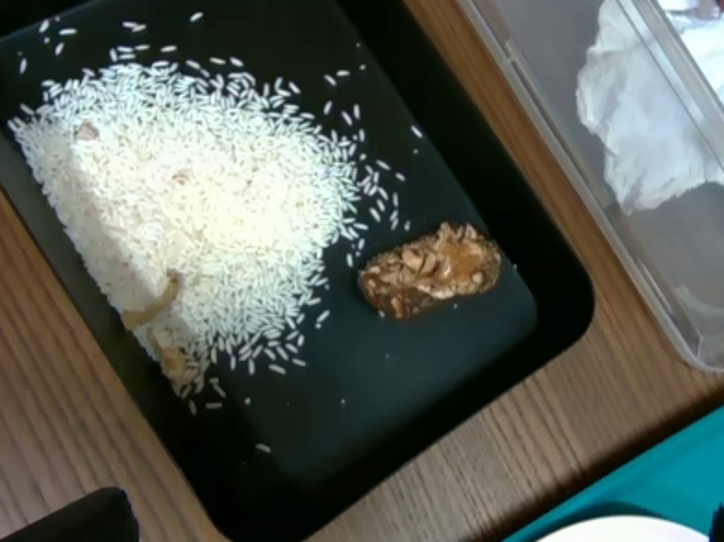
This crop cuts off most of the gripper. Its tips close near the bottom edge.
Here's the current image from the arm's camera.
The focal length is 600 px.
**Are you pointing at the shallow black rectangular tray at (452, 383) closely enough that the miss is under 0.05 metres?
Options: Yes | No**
No

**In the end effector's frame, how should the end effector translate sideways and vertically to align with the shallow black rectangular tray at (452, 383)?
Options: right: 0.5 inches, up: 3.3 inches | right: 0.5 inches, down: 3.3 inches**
right: 0.5 inches, down: 3.3 inches

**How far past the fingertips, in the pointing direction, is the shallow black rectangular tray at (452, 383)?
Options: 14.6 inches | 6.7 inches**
6.7 inches

